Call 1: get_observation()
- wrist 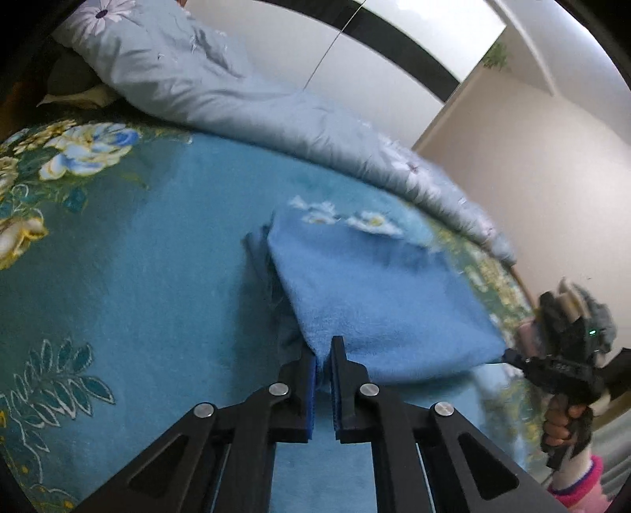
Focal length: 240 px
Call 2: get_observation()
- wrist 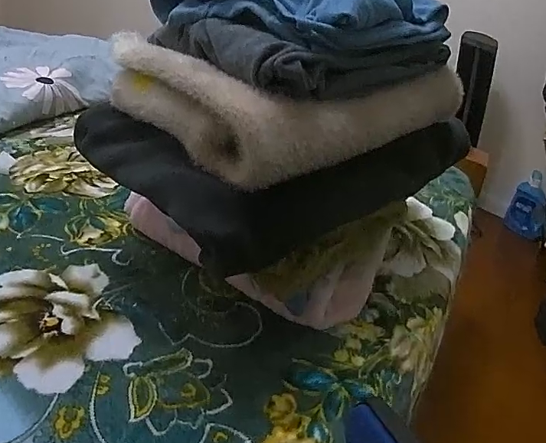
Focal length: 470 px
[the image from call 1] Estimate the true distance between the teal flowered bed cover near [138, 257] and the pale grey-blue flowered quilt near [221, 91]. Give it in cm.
39.3

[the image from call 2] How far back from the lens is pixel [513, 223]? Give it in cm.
184.6

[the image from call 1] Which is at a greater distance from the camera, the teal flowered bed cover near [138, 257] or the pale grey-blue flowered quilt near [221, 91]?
pale grey-blue flowered quilt

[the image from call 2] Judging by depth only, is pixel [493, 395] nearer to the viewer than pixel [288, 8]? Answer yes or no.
no

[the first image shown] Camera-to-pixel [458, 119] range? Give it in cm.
245.1

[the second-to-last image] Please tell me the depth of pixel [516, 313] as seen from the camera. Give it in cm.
57.5

